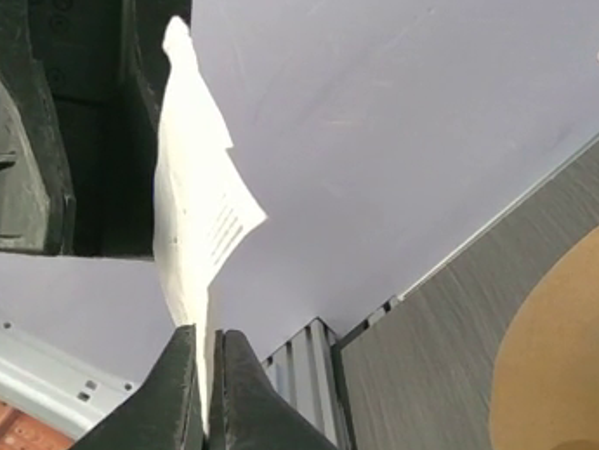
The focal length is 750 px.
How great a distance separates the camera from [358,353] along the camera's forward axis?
0.743 m

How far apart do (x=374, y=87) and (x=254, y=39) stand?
0.127 meters

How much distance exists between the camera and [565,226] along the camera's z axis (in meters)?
0.641

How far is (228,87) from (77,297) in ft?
0.958

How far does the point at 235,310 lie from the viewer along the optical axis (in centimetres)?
85.0

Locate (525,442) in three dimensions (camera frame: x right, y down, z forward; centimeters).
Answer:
(5.5, 5.3, 18.8)

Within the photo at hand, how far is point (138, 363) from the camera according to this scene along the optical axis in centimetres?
86.4

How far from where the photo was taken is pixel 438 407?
0.592 metres

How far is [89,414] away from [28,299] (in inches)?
14.06

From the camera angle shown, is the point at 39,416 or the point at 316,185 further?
the point at 316,185

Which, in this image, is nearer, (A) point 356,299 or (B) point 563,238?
(B) point 563,238

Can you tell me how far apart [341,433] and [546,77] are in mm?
397

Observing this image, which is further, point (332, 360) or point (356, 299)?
point (356, 299)

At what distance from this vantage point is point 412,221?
2.685ft

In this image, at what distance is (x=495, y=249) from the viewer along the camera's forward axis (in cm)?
69.5

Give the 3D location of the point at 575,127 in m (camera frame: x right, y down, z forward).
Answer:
(0.274, -0.097, 0.787)

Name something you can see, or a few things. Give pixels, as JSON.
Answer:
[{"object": "flat white paper coffee filter", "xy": [198, 200]}]

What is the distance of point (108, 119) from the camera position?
9.10 inches
